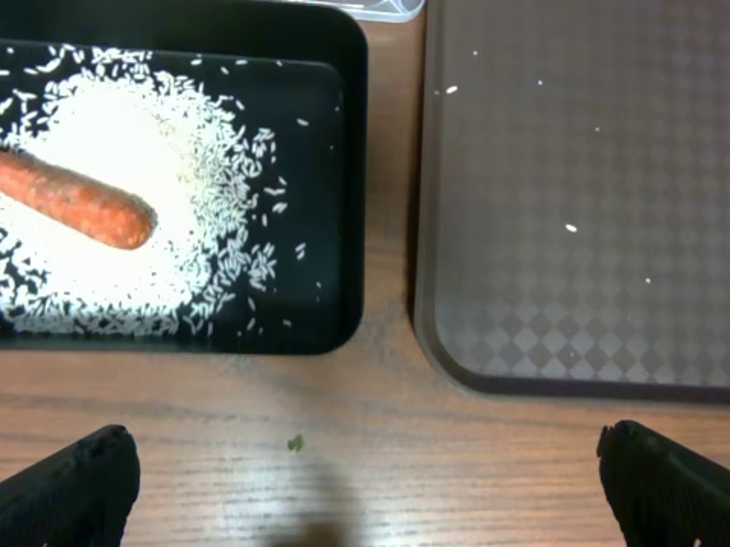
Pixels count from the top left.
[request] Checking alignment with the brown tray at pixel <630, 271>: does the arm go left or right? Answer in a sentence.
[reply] The side of the gripper that the brown tray at pixel <630, 271> is on is the right.
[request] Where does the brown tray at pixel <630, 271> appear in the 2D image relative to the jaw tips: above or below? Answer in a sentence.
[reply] The brown tray at pixel <630, 271> appears above the jaw tips in the 2D image.
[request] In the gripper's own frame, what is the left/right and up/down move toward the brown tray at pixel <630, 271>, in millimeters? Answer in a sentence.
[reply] To line the gripper up with the brown tray at pixel <630, 271> in its own frame, it should move 163 mm to the right and 59 mm down.
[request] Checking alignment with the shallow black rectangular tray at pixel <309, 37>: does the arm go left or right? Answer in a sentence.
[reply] The side of the gripper that the shallow black rectangular tray at pixel <309, 37> is on is the left.
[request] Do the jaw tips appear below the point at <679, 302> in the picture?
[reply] Yes.
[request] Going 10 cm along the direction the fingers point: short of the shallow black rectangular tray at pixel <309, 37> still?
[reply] Yes.
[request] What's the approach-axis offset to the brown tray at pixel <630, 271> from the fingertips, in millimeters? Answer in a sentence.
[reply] The remaining forward travel before the fingers are even with the brown tray at pixel <630, 271> is 203 mm.
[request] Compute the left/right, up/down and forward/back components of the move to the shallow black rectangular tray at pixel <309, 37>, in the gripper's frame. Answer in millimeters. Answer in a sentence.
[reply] In the end effector's own frame, reaching the shallow black rectangular tray at pixel <309, 37> takes a move of 32 mm to the left, 70 mm up and 245 mm forward.
